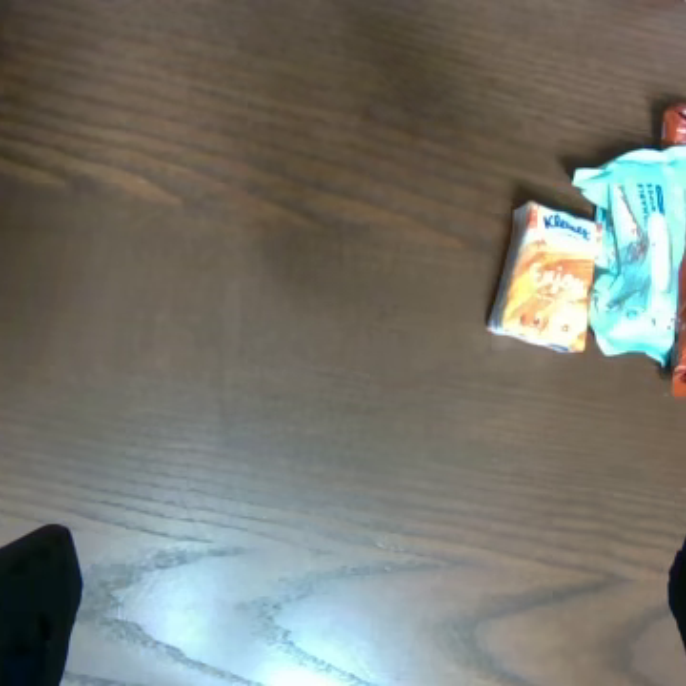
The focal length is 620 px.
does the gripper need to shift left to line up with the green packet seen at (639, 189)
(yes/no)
no
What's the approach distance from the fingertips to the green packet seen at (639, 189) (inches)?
10.6 in
